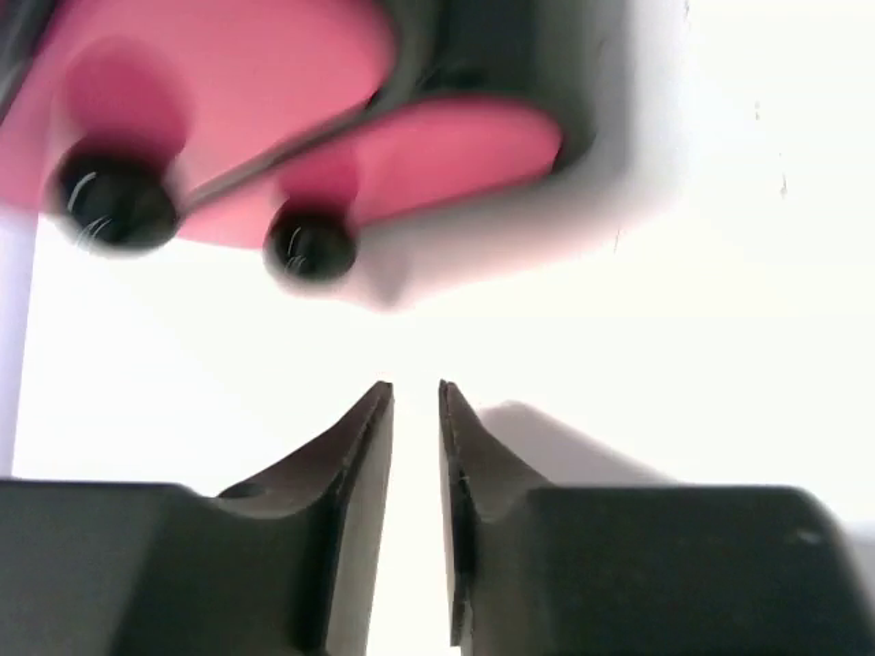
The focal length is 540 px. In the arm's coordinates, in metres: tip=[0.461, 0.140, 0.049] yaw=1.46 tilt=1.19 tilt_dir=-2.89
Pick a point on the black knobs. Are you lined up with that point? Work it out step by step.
Black knobs: pixel (311, 246)
Where the gripper would land if lowered straight down: (484, 400)
Error right in the picture ≈ -0.041 m
Error up in the picture ≈ 0.051 m
Picture right, in the arm's axes = (cos(yaw), sin(yaw)) = (cos(1.46), sin(1.46)) = (0.111, 0.994)
Picture up, in the arm's axes = (-sin(yaw), cos(yaw)) = (-0.994, 0.111)
Move = error right · picture right + error up · picture up = -0.041 · (0.111, 0.994) + 0.051 · (-0.994, 0.111) = (-0.055, -0.035) m
Target = tip + move = (0.461, 0.140) + (-0.055, -0.035) = (0.406, 0.105) m
Length of the move = √((-0.055)² + (-0.035)²) = 0.065 m
Lined up (within 0.02 m)? 0.065 ≥ 0.02, so no
